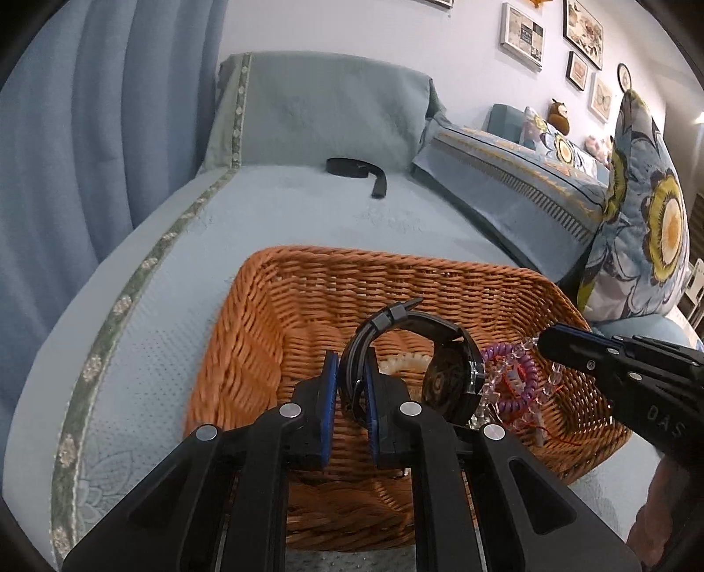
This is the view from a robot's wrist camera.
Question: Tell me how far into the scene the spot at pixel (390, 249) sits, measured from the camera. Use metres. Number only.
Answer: 0.377

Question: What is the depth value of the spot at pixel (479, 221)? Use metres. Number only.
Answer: 0.577

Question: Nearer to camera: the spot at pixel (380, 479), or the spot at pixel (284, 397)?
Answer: spot at pixel (380, 479)

